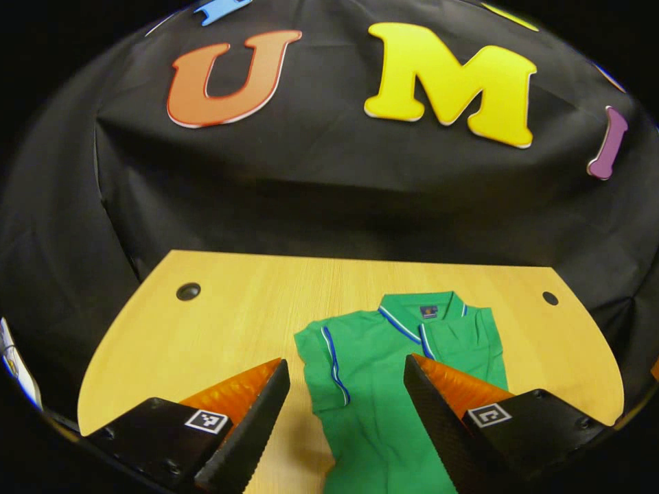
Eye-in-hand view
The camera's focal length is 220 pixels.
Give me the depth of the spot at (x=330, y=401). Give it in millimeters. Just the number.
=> 207
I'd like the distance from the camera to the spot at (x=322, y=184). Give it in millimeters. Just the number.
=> 360
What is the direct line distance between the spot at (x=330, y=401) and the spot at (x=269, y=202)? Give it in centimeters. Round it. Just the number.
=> 37
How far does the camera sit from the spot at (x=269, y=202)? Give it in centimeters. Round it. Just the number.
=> 38
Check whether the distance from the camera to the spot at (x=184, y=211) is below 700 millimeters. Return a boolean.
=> True
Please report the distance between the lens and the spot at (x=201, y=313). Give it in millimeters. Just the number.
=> 317
